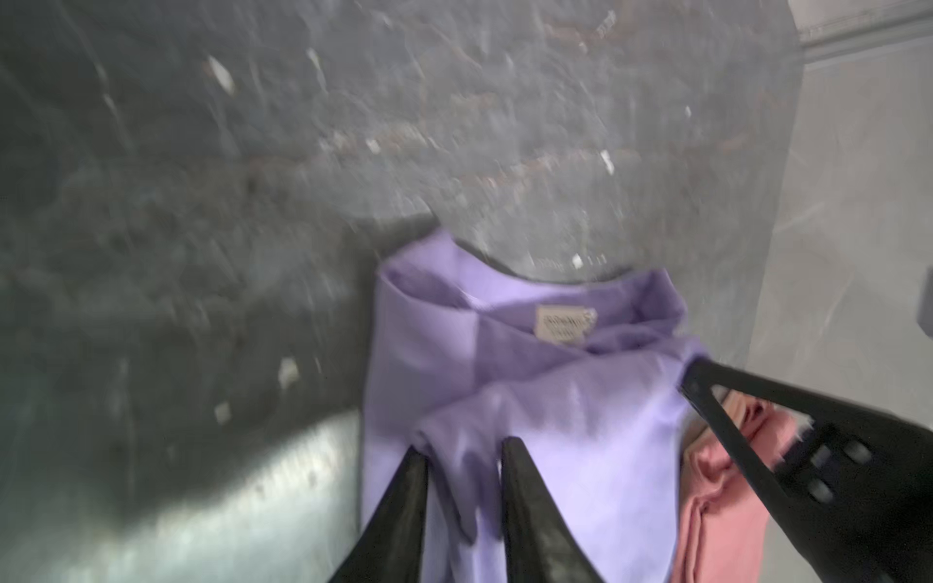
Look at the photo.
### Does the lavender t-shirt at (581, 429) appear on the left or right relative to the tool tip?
right

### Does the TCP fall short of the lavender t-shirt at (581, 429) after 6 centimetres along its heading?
No

